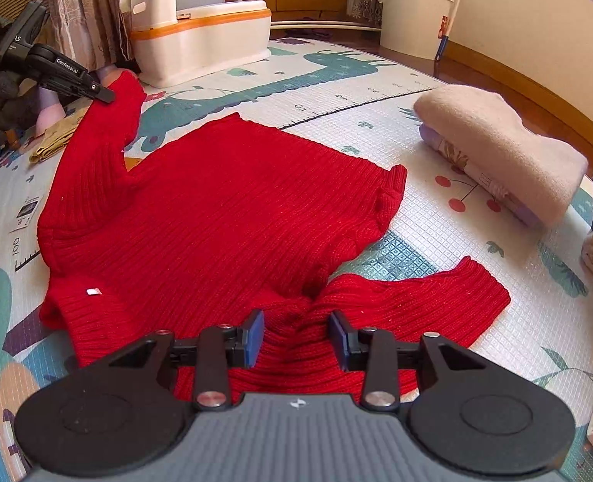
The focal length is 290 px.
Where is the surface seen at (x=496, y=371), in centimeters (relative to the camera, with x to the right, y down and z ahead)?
(5.3, 3.4, 5.6)

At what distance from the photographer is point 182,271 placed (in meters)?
0.223

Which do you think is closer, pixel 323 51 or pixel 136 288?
pixel 136 288

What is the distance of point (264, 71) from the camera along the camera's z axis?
62.2cm

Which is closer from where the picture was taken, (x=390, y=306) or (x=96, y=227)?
(x=390, y=306)

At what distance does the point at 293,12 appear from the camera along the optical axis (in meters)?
1.209

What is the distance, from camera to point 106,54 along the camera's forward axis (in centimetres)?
54.1

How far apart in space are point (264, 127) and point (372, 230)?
0.773 feet

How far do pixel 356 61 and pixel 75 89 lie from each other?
751 millimetres

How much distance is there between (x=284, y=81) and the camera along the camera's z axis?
0.560 metres

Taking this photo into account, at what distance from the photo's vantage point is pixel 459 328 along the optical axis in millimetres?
192

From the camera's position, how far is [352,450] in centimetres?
3.9

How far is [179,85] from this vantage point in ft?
1.881

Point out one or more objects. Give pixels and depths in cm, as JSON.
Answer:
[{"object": "red ribbed sweater", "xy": [229, 219], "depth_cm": 26.3}]

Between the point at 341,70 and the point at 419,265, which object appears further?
the point at 341,70

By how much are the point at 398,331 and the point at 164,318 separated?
0.172m

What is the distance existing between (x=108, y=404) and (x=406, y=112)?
57.4 cm

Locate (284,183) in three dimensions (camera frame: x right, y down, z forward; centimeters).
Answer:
(-1.3, -6.1, 30.1)
